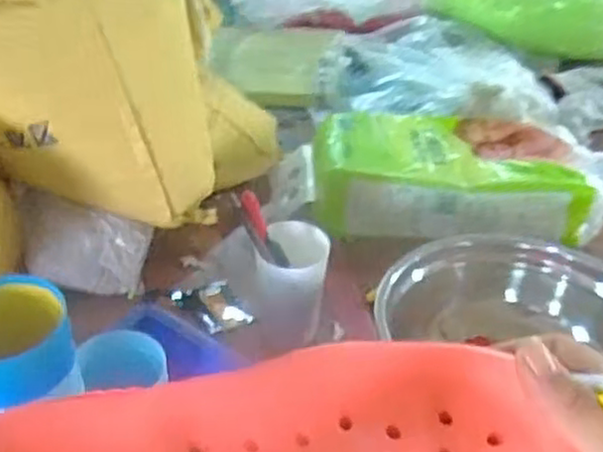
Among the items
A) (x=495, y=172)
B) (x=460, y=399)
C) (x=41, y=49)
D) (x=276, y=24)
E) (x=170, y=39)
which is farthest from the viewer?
(x=276, y=24)

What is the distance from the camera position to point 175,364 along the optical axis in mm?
508

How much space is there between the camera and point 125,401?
302mm

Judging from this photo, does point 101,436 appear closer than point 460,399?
Yes

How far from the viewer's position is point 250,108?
88.8cm

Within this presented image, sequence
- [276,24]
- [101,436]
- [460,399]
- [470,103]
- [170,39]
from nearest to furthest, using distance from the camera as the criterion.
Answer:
[101,436], [460,399], [170,39], [470,103], [276,24]

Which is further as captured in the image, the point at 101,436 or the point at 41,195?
the point at 41,195

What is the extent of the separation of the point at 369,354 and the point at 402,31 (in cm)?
93.7

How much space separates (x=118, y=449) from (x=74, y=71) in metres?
0.400

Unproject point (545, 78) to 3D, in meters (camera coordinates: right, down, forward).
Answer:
(0.380, -0.230, 1.142)

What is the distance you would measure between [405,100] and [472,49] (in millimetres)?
207

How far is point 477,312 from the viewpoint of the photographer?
0.615 metres

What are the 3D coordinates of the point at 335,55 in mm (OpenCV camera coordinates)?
(51, -255, 1076)

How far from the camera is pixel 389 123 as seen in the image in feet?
2.763

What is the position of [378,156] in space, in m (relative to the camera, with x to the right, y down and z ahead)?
(0.083, -0.076, 0.784)

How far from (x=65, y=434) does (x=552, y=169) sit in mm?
634

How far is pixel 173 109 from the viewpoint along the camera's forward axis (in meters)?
0.665

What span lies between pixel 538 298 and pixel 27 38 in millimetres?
478

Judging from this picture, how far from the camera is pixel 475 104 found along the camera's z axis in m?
0.955

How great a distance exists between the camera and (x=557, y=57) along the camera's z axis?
1166 mm

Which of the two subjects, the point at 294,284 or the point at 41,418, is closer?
the point at 41,418

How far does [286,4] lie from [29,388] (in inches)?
39.41

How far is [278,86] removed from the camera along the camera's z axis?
1048 mm
